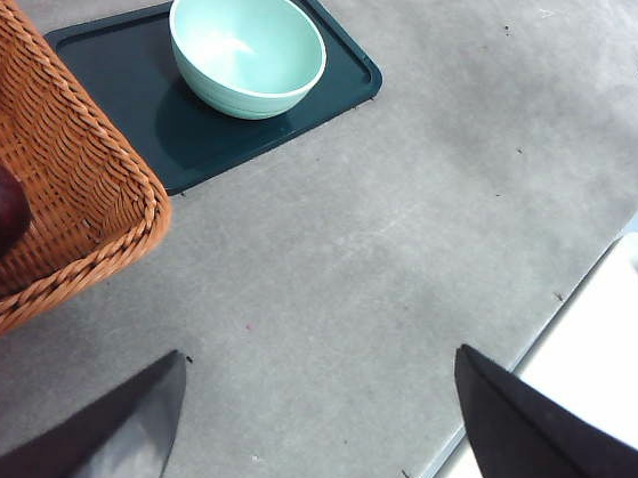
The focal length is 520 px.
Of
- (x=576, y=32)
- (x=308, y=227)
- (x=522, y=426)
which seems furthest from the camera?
(x=576, y=32)

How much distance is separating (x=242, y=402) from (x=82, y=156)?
181mm

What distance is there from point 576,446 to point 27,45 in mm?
362

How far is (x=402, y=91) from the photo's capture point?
517 millimetres

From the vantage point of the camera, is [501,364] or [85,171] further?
[501,364]

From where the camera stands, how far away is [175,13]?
0.384m

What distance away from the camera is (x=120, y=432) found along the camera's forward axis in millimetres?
90

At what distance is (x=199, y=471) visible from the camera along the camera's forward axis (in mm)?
300

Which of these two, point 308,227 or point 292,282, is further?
point 308,227

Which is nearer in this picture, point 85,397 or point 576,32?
point 85,397

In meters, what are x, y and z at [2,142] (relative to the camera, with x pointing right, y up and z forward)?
(-0.208, 0.064, 0.345)

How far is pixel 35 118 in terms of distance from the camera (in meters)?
0.335

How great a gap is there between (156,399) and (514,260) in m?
0.411

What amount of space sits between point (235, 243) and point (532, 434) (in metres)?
0.308

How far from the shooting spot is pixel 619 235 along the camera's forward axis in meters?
0.526

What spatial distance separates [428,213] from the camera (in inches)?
17.79

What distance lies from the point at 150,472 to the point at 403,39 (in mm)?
538

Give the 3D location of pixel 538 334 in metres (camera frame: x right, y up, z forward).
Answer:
(0.182, -0.080, 0.431)

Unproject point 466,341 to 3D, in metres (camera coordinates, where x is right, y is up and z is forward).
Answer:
(0.114, -0.080, 0.403)

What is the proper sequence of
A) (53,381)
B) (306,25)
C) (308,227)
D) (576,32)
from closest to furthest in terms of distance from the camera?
1. (53,381)
2. (308,227)
3. (306,25)
4. (576,32)

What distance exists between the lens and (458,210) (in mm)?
466

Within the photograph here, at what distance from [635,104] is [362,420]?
0.562 m

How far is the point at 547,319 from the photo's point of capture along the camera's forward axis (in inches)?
17.31
